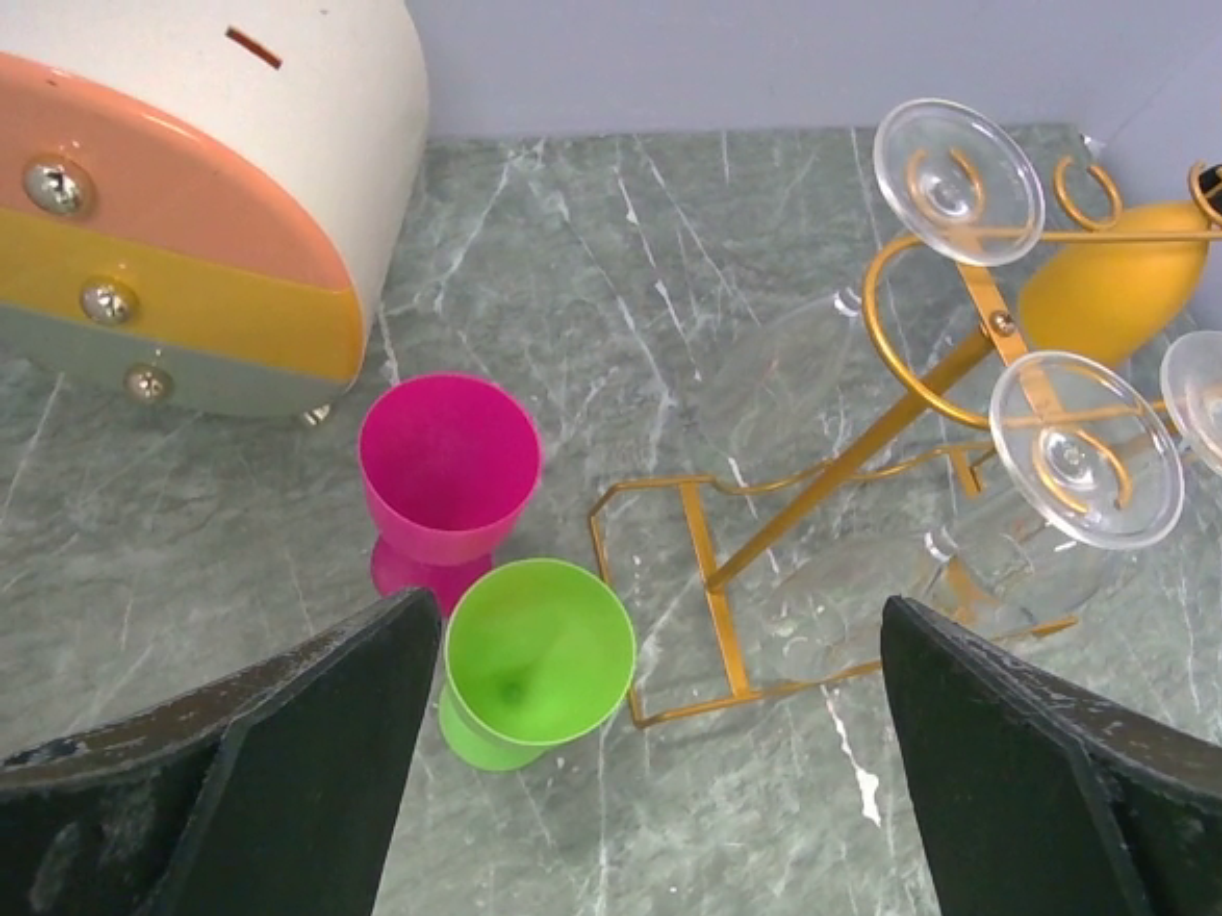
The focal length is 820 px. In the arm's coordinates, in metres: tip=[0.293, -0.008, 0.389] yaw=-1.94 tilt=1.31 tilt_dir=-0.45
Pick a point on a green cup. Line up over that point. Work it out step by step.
Green cup: at (538, 640)
Going straight down, the gripper lands at: (481, 790)
Error right in the image ≈ 0.015 m
Error up in the image ≈ 0.069 m
Image right, in the arm's axes = (cos(yaw), sin(yaw)) = (cos(-1.94), sin(-1.94)) = (-0.361, -0.933)
Image up, in the arm's axes = (-sin(yaw), cos(yaw)) = (0.933, -0.361)
Move = error right × image right + error up × image up = 0.015 × (-0.361, -0.933) + 0.069 × (0.933, -0.361) = (0.059, -0.039) m
New position = tip + move = (0.293, -0.008) + (0.059, -0.039) = (0.352, -0.047) m
Length of the move = √(0.059² + (-0.039)²) = 0.071 m
Lined up before the move (within 0.02 m)? 0.071 ≥ 0.02, so no
